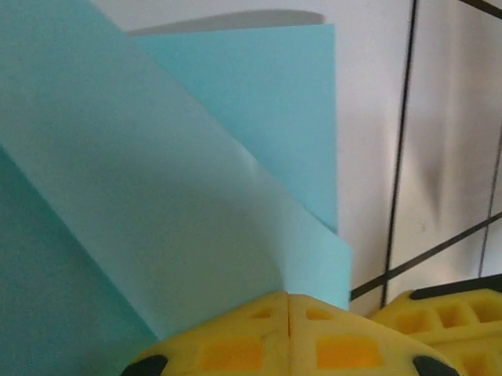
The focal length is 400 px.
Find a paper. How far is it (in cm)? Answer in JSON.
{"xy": [194, 233], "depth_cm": 7.4}
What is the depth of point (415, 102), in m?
0.132
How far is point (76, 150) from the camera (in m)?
0.058
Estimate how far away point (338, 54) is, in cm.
10.1
